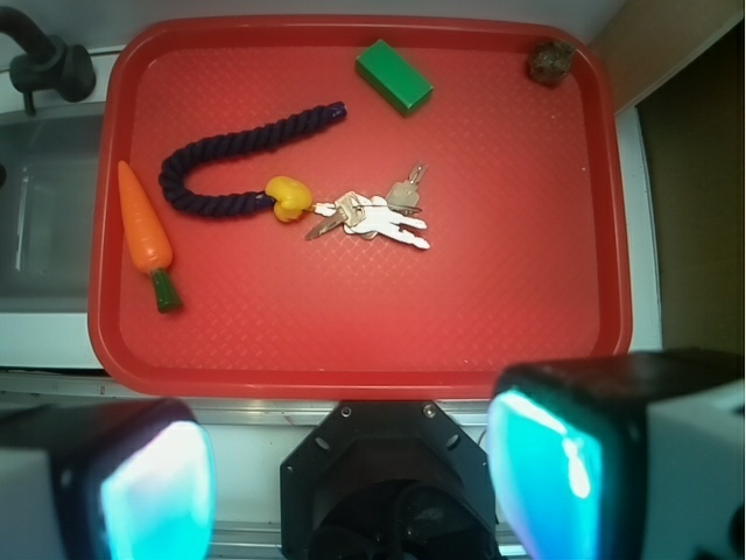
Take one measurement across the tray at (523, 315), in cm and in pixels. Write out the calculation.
Physical span ~ 41.1 cm
Edge pixels: (96, 207), (623, 207)
Span in the image = 623 - 96 = 527 px
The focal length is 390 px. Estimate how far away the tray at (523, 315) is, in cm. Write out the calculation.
Distance from the camera = focal length * physical span / span in the image = 390 * 41.1 / 527 = 30.4 cm
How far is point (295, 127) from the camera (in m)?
0.301
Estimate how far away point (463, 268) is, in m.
0.301
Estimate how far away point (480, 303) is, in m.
0.298
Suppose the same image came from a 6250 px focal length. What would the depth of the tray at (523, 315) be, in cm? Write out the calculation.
Distance from the camera = focal length * physical span / span in the image = 6250 * 41.1 / 527 = 487.4 cm
